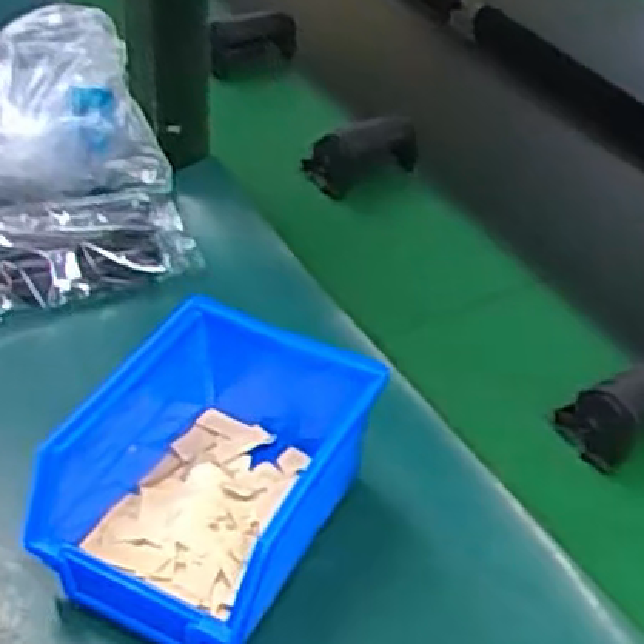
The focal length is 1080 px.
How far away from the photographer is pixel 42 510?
455mm

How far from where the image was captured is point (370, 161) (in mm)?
760

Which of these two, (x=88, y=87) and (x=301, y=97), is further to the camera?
(x=301, y=97)

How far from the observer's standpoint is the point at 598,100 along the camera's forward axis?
0.870 metres

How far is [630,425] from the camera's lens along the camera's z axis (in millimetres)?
542

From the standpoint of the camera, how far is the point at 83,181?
0.682m

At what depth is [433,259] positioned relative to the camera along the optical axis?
2.249 feet

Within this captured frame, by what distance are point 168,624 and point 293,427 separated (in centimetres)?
13.6

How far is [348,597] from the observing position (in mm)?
483

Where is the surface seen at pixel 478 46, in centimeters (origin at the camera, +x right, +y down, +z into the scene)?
(13.6, -23.8, 93.9)

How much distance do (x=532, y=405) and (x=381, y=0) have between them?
56.0 cm

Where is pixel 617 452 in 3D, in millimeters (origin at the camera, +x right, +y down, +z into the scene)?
(150, 66, 547)

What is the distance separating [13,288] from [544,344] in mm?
305

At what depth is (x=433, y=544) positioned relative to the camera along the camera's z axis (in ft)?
1.617

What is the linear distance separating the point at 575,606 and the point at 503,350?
18.3cm

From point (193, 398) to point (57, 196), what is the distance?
0.199 metres

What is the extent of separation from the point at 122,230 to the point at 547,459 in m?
0.284

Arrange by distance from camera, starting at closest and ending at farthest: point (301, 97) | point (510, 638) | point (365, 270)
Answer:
point (510, 638), point (365, 270), point (301, 97)

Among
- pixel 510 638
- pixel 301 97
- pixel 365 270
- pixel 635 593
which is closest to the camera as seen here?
pixel 510 638

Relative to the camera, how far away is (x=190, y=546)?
484mm

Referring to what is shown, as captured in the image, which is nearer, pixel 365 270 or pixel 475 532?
pixel 475 532

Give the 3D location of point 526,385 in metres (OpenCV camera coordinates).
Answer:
(0.112, 0.035, 0.593)

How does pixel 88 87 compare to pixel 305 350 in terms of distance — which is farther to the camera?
pixel 88 87
